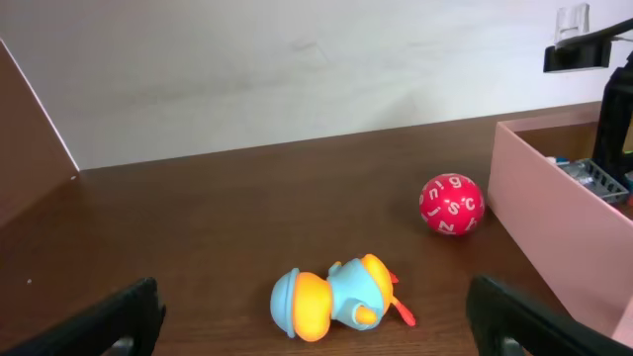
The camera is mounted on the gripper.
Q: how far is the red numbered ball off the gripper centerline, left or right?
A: 13.3 cm right
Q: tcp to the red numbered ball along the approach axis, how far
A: 20.7 cm
